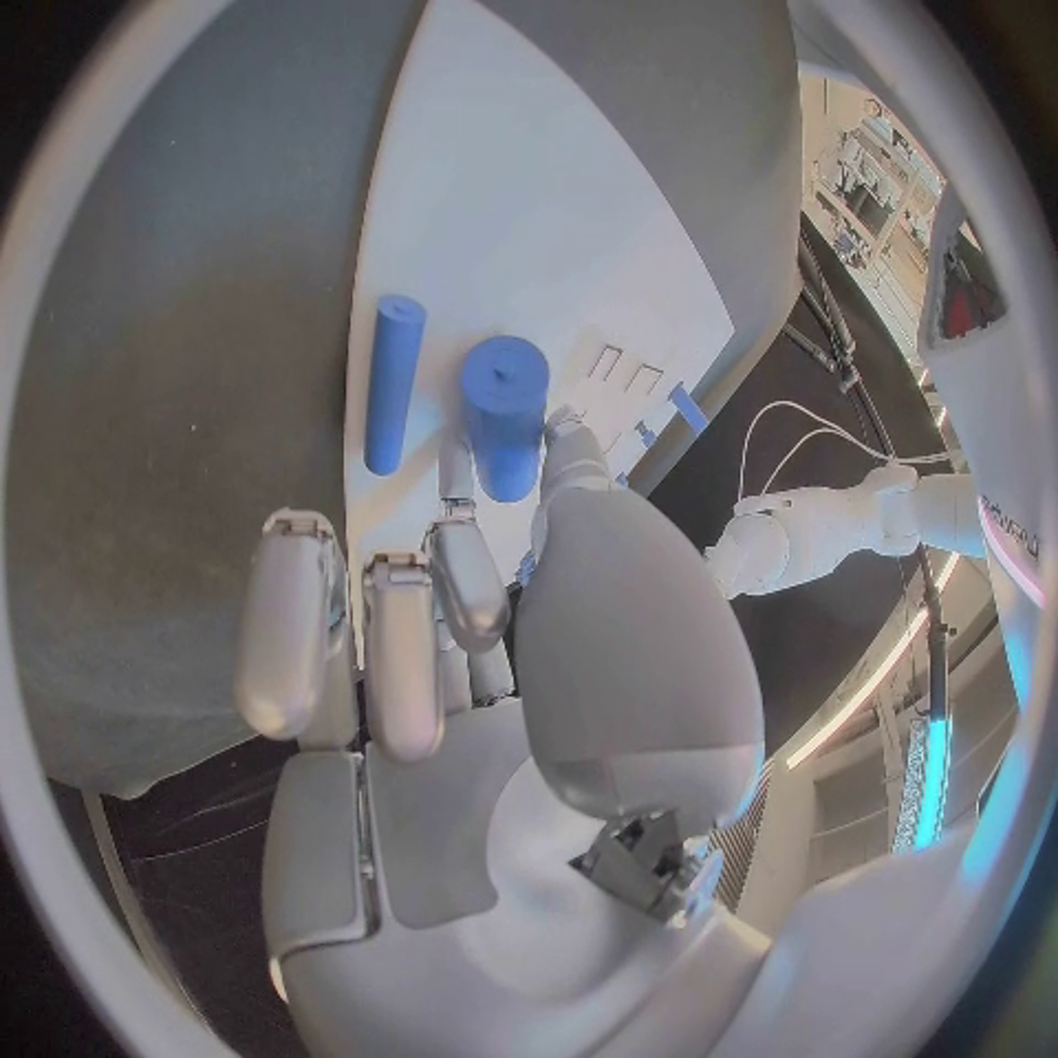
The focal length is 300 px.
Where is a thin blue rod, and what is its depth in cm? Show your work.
Position in the image: (393, 382)
Endpoints: (379, 475), (403, 298)
Apparent span = sqrt((403 - 379)**2 + (475 - 298)**2) = 179 px
Real span ~ 4.9 cm
Distance from the camera = focal length * real span / apparent span = 300 * 4.9 / 179 = 8.2 cm
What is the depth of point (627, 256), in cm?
11.2
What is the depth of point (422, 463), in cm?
13.6
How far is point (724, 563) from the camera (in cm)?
32.8
